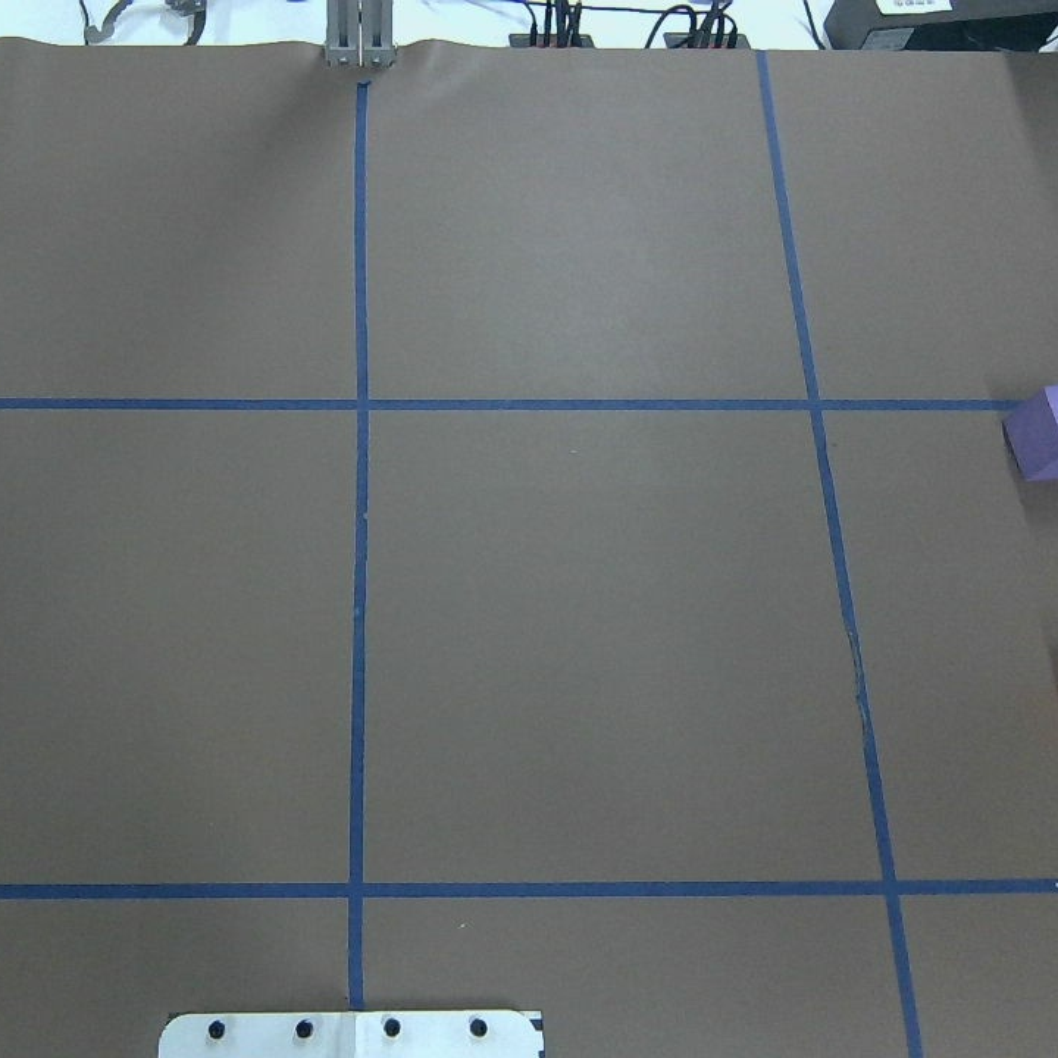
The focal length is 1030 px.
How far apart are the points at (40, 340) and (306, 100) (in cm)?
35.7
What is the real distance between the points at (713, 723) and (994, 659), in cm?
24.0
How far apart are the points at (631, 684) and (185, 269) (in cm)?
53.9
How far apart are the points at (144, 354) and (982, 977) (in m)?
0.826
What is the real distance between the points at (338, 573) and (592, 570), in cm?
21.0
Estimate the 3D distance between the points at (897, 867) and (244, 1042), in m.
0.492
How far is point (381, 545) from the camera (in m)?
0.855
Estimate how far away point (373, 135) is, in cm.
100.8
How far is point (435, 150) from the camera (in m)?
1.000
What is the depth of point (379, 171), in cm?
99.1
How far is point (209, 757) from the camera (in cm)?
79.1
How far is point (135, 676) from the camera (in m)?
0.815
